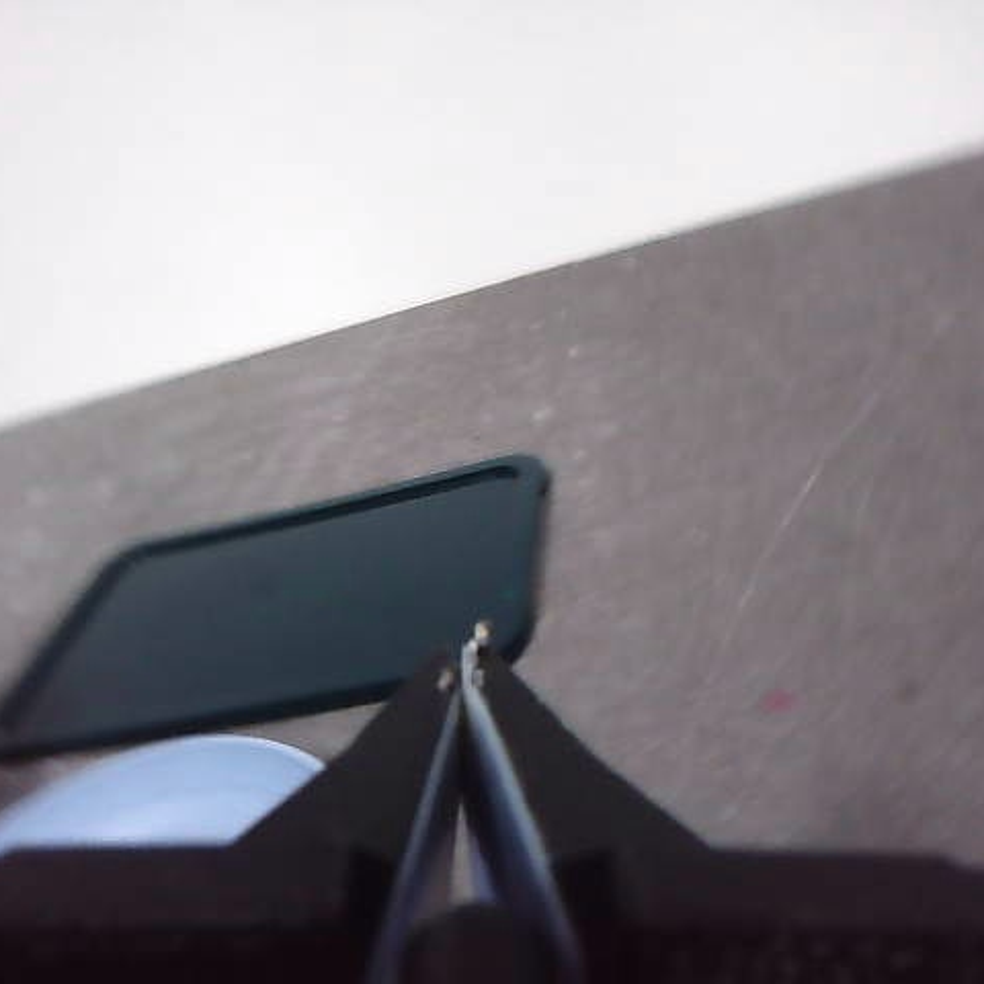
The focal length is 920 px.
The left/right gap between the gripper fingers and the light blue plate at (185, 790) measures 10.2 cm left.
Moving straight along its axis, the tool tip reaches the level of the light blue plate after 17.1 cm.
